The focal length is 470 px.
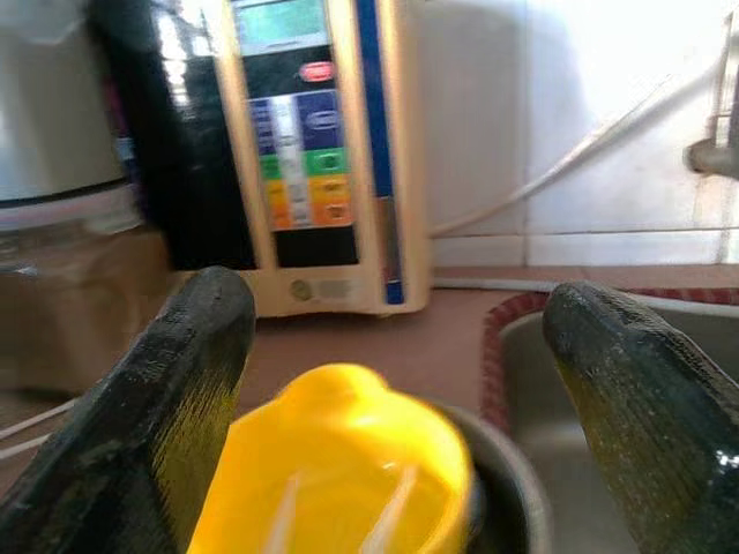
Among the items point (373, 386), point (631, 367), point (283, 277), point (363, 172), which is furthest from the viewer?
point (283, 277)

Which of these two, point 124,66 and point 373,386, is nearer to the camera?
point 373,386

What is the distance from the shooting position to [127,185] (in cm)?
36.1

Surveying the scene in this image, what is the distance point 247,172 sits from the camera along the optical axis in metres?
0.361

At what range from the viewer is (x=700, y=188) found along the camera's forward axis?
0.453 m

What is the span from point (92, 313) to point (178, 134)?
0.149m

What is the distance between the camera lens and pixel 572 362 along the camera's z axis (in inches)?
3.57

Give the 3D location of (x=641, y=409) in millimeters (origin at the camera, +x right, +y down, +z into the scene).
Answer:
(40, 20, 69)

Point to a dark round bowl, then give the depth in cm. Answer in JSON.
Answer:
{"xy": [508, 496], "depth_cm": 19.4}

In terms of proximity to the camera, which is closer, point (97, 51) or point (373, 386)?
point (373, 386)

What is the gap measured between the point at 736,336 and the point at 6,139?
57.8 centimetres

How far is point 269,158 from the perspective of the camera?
1.162 ft

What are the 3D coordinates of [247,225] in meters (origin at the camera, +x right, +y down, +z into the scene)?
(-0.101, -0.038, 0.377)

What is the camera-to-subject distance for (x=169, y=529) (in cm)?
6.5

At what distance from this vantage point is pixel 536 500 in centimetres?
18.5

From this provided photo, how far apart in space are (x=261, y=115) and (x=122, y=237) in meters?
0.135

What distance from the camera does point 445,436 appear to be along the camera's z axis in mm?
191

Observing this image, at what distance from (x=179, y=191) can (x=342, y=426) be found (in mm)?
250
